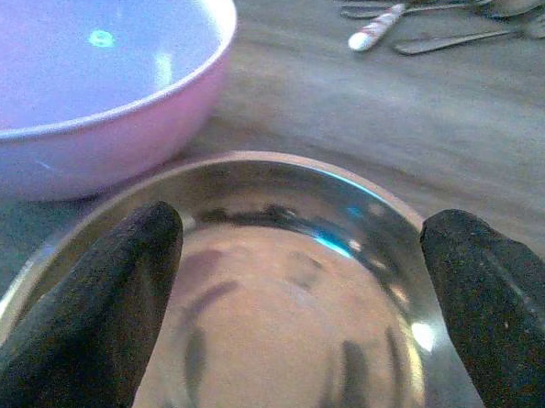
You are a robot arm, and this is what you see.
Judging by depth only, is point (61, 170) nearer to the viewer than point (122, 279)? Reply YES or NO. NO
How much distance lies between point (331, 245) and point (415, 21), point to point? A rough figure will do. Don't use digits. twenty-five centimetres
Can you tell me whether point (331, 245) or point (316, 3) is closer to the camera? point (331, 245)
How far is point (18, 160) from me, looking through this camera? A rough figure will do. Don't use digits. eleven centimetres
